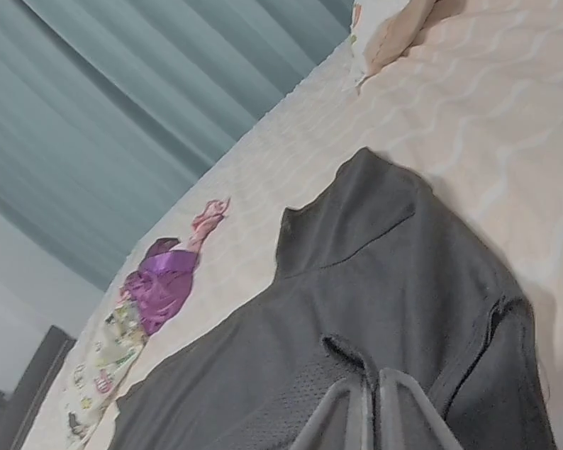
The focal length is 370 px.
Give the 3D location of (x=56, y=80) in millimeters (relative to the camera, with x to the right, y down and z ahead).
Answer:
(-1259, -741, 1813)

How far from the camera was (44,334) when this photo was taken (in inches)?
102.58

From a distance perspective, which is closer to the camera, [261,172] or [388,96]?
[388,96]

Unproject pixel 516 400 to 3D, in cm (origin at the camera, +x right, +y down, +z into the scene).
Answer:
(9.2, 7.5, 12.4)

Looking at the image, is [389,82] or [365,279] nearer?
[365,279]

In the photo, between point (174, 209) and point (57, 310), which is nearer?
point (174, 209)

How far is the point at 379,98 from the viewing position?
47.7cm

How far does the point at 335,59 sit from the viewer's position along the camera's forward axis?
98.6 cm

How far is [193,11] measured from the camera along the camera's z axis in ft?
4.898

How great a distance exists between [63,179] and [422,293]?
2548 millimetres

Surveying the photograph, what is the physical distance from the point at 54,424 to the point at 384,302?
1150 millimetres

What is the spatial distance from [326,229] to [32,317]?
3053 millimetres

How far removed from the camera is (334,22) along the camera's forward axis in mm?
1417

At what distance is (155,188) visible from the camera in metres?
2.143

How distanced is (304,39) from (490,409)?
1621mm

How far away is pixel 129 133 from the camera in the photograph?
1.920m

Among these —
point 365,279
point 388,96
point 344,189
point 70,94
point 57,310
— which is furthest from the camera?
point 57,310

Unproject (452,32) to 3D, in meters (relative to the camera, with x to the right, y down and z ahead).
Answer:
(0.231, -0.271, 0.434)

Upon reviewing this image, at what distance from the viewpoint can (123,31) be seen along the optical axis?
1.604 meters

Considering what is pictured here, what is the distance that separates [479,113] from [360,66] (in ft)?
1.173

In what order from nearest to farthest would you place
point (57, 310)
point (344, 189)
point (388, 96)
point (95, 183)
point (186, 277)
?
point (344, 189) < point (388, 96) < point (186, 277) < point (95, 183) < point (57, 310)

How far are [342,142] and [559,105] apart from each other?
31.5cm

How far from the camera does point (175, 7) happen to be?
1.490m
